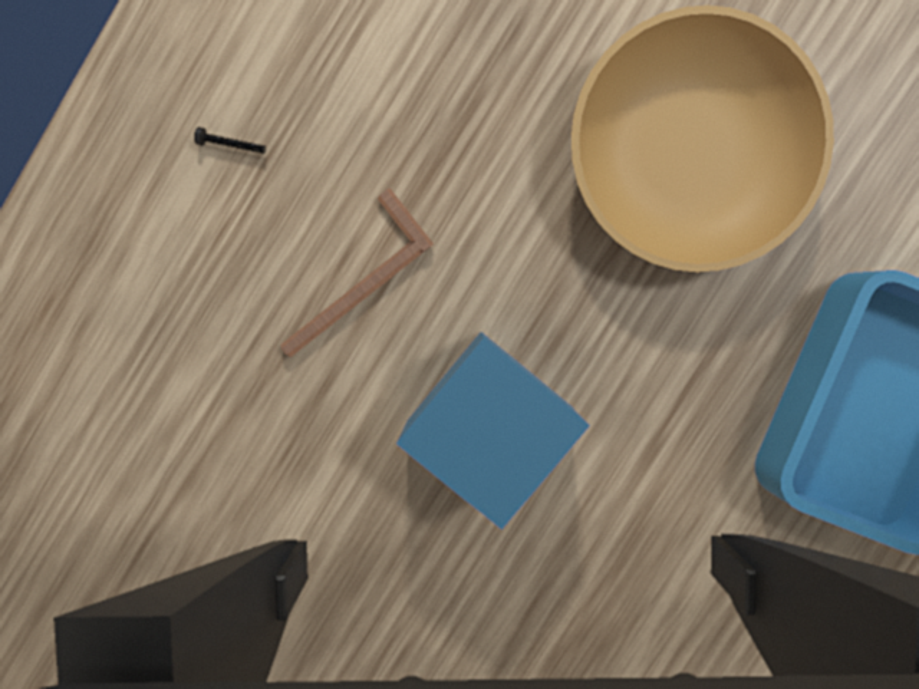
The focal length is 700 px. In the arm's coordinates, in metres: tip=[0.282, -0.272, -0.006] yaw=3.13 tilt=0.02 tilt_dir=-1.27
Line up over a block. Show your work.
Block: at (491, 431)
Going straight down, the gripper lands at: (494, 466)
Error right in the picture ≈ 0.000 m
Error up in the picture ≈ 0.012 m
Picture right, in the arm's axes = (cos(yaw), sin(yaw)) = (cos(3.13), sin(3.13)) = (-1.000, 0.012)
Picture up, in the arm's axes = (-sin(yaw), cos(yaw)) = (-0.012, -1.000)
Move = error right × picture right + error up × picture up = 0.000 × (-1.000, 0.012) + 0.012 × (-0.012, -1.000) = (0.000, -0.012) m
Target = tip + move = (0.282, -0.272) + (0.000, -0.012) = (0.282, -0.284) m
Distance to move = √(0.000² + (-0.012)²) = 0.012 m
Lined up to begin with (within 0.02 m)? 0.012 < 0.02, so yes
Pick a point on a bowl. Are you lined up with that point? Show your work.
Bowl: at (702, 138)
Going straight down, the gripper lands at: (494, 466)
Error right in the picture ≈ 0.089 m
Error up in the picture ≈ 0.123 m
Picture right, in the arm's axes = (cos(yaw), sin(yaw)) = (cos(3.13), sin(3.13)) = (-1.000, 0.012)
Picture up, in the arm's axes = (-sin(yaw), cos(yaw)) = (-0.012, -1.000)
Move = error right × picture right + error up × picture up = 0.089 × (-1.000, 0.012) + 0.123 × (-0.012, -1.000) = (-0.090, -0.122) m
Target = tip + move = (0.282, -0.272) + (-0.090, -0.122) = (0.192, -0.394) m
Distance to move = √((-0.090)² + (-0.122)²) = 0.152 m
Lined up (within 0.02 m)? 0.152 ≥ 0.02, so no
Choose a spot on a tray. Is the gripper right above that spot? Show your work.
Tray: at (856, 415)
Going straight down, the gripper lands at: (494, 466)
Error right in the picture ≈ 0.154 m
Error up in the picture ≈ 0.009 m
Picture right, in the arm's axes = (cos(yaw), sin(yaw)) = (cos(3.13), sin(3.13)) = (-1.000, 0.012)
Picture up, in the arm's axes = (-sin(yaw), cos(yaw)) = (-0.012, -1.000)
Move = error right × picture right + error up × picture up = 0.154 × (-1.000, 0.012) + 0.009 × (-0.012, -1.000) = (-0.154, -0.007) m
Target = tip + move = (0.282, -0.272) + (-0.154, -0.007) = (0.128, -0.279) m
Distance to move = √((-0.154)² + (-0.007)²) = 0.154 m
Lined up (within 0.02 m)? 0.154 ≥ 0.02, so no
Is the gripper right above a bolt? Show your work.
Bolt: at (226, 141)
Going straight down, the gripper lands at: (494, 466)
Error right in the picture ≈ -0.105 m
Error up in the picture ≈ 0.125 m
Picture right, in the arm's axes = (cos(yaw), sin(yaw)) = (cos(3.13), sin(3.13)) = (-1.000, 0.012)
Picture up, in the arm's axes = (-sin(yaw), cos(yaw)) = (-0.012, -1.000)
Move = error right × picture right + error up × picture up = -0.105 × (-1.000, 0.012) + 0.125 × (-0.012, -1.000) = (0.103, -0.126) m
Target = tip + move = (0.282, -0.272) + (0.103, -0.126) = (0.385, -0.398) m
Distance to move = √(0.103² + (-0.126)²) = 0.163 m
Lined up (within 0.02 m)? 0.163 ≥ 0.02, so no
